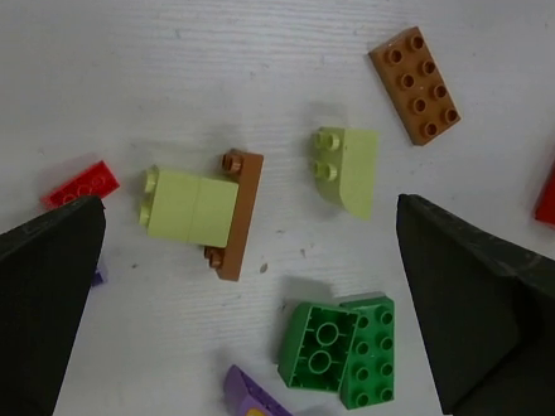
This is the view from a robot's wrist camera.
In the photo, the orange-brown brick at <406, 68> is found to the right of the gripper.
Along the gripper's pointing direction, the small green curved brick at <344, 163> lies ahead of the fingertips by 7.3 centimetres.
The left/right displacement of the small green curved brick at <344, 163> relative to the tool tip is 4.6 centimetres to the right.
The small purple brick at <257, 415> lies roughly 15.5 centimetres from the fingertips.
